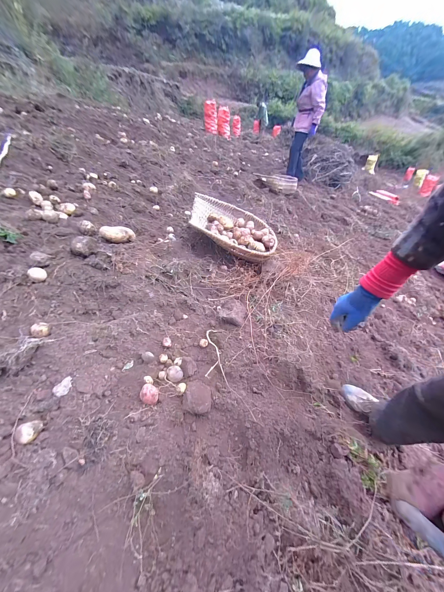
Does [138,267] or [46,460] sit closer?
[46,460]

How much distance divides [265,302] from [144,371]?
2.134 feet

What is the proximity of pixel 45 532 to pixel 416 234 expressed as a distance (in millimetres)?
946

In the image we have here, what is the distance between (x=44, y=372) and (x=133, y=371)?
0.24 meters

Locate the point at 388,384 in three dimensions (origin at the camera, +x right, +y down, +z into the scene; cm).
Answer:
(80.2, 42.7, 98.4)

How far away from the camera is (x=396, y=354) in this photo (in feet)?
3.69

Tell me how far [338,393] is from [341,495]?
0.39 m

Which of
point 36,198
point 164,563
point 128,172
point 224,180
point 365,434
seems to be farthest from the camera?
point 224,180

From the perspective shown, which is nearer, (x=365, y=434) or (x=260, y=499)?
(x=260, y=499)

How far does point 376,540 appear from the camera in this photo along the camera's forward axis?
0.55m

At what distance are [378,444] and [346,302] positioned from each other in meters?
0.72

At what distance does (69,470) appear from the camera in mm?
492

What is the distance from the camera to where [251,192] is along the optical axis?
2316mm

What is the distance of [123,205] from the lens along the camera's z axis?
127.3cm

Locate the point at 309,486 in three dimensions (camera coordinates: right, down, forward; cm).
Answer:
(27.7, 60.3, 64.6)

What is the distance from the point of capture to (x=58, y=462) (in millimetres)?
493

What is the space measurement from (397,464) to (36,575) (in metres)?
1.07

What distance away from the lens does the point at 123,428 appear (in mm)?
584

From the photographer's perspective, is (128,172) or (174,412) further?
(128,172)

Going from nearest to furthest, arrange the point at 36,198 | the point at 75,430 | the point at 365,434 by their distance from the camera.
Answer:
the point at 75,430, the point at 365,434, the point at 36,198

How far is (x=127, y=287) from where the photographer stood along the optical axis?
0.89 metres

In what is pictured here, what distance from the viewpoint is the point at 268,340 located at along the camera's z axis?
0.89m

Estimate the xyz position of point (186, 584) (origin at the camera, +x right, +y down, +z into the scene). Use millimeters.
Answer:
(-75, 617, 436)
